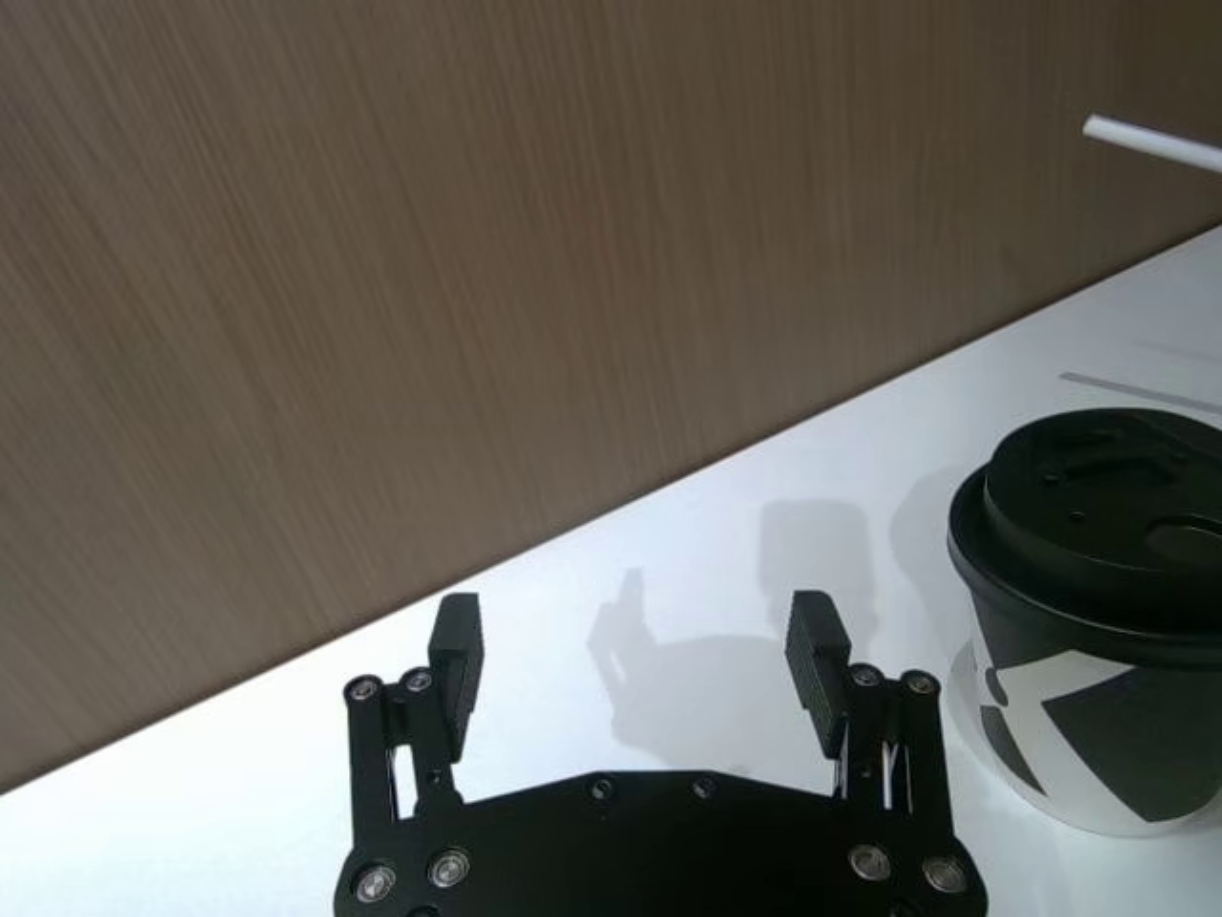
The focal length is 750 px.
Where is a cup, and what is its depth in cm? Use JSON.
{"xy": [1096, 650], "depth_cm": 17.6}
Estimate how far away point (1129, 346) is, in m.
0.461
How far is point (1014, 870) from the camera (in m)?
0.220
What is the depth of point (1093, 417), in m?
0.220
